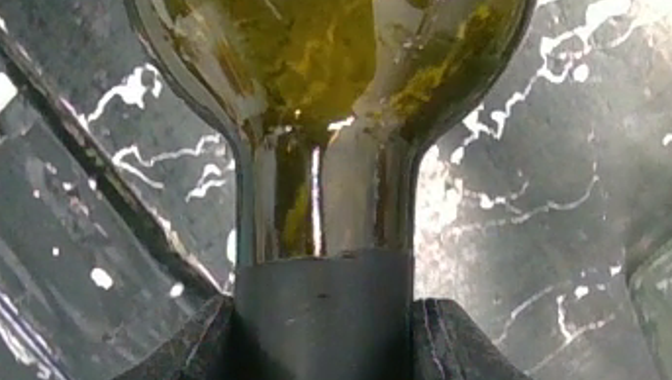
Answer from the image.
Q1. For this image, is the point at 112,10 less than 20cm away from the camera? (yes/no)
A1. no

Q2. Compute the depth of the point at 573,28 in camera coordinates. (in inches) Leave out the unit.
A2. 10.3

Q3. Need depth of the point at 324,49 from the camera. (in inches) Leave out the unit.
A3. 5.0

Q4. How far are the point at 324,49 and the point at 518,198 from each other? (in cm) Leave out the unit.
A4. 16.7

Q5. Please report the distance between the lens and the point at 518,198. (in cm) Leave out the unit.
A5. 27.9

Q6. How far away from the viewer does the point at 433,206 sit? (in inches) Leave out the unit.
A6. 11.2

